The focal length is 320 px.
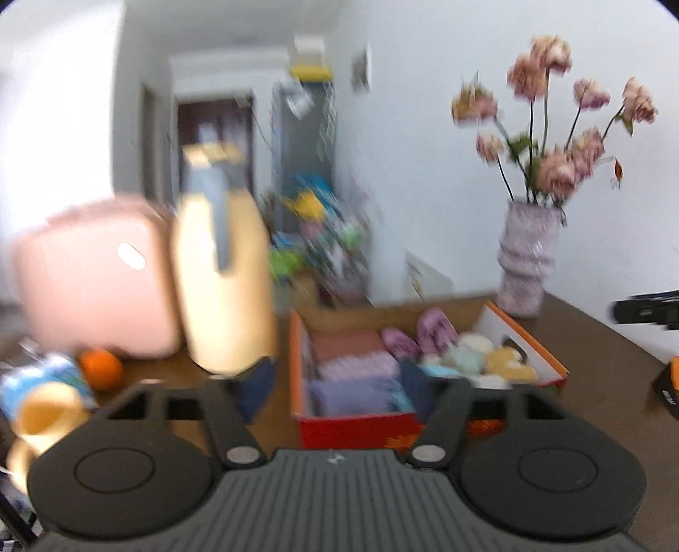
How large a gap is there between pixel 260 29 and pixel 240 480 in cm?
393.5

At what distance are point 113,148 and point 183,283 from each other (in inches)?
99.59

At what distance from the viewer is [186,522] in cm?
3.7

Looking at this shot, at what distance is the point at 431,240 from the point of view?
1.387m

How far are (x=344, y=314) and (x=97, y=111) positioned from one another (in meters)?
2.692

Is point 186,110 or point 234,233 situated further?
point 186,110

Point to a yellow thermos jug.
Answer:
(225, 272)

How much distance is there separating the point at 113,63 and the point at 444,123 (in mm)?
2547

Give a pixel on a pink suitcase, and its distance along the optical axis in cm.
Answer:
(93,275), 35.8 cm

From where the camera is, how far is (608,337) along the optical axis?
493mm

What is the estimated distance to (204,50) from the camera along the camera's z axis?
9.801ft

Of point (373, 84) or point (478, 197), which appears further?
point (373, 84)

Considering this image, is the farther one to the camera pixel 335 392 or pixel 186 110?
pixel 186 110

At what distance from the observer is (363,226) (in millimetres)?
2104

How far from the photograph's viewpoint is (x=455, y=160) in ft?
3.731

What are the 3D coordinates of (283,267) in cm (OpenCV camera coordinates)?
(-46.8, -14.8, 270.9)

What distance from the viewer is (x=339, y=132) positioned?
260.4 centimetres

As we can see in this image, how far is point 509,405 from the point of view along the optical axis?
0.075m

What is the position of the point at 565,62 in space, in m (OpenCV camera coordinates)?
(0.363, -0.355, 0.309)
